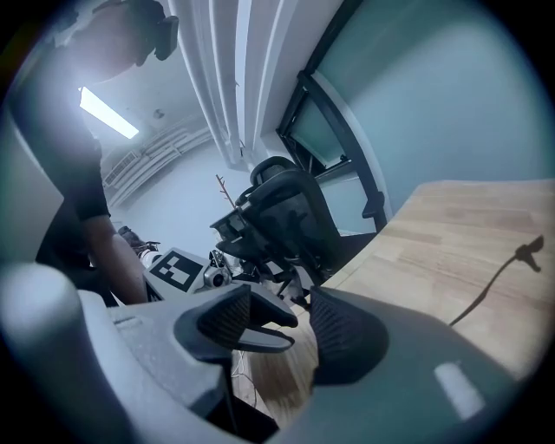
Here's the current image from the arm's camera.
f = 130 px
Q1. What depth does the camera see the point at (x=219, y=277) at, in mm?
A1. about 161 millimetres

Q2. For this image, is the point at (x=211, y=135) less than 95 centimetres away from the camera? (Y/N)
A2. N

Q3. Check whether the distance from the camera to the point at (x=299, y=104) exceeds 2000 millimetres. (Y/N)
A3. N

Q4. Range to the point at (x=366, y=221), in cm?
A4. about 132.5 centimetres

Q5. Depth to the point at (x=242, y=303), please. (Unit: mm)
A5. about 85 millimetres

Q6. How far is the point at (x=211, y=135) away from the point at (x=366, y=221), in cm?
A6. about 316.6 centimetres

